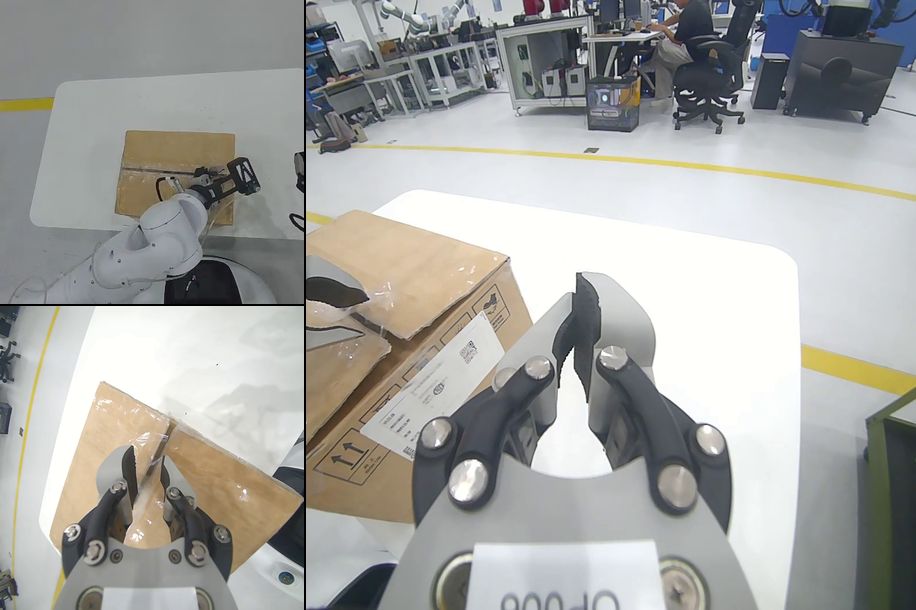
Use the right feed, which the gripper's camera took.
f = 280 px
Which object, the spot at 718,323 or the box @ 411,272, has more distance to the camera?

spot at 718,323

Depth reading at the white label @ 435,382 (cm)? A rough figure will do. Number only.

23

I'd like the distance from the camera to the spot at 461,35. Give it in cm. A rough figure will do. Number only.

361

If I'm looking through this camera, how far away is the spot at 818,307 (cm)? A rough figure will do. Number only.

120

